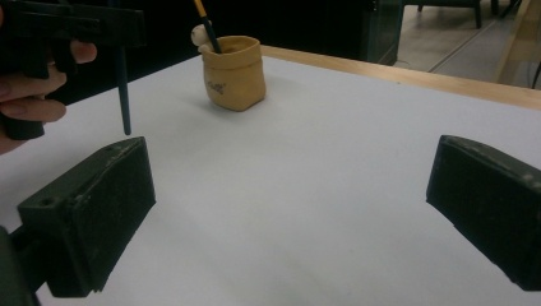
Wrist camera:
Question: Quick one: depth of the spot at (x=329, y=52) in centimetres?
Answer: 142.5 centimetres.

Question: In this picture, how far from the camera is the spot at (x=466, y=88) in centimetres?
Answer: 38.3 centimetres.

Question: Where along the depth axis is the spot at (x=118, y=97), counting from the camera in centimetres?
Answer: 45.4 centimetres.

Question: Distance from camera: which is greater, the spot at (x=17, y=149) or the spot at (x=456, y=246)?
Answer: The spot at (x=17, y=149).

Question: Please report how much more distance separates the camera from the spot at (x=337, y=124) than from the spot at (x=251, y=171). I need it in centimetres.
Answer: 4.8 centimetres.

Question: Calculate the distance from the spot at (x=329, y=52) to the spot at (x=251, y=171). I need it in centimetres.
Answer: 131.6 centimetres.

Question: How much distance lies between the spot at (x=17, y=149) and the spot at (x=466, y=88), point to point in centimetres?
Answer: 60.3 centimetres.

